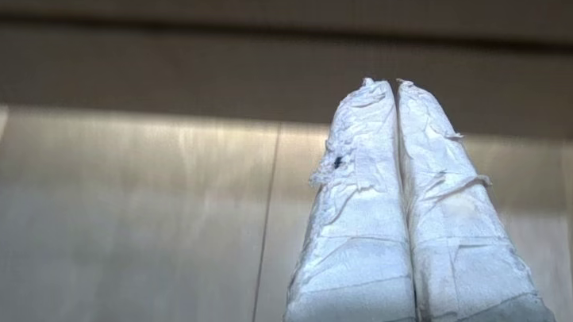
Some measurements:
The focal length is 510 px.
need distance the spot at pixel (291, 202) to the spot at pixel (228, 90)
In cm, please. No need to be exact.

Around 31 cm.

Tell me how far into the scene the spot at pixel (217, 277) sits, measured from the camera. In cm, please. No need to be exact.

Around 91 cm.

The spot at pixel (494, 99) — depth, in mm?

Around 640 mm.

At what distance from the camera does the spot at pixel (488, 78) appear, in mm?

Around 604 mm.

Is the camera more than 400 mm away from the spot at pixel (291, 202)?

Yes.

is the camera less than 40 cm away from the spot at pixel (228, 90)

No.

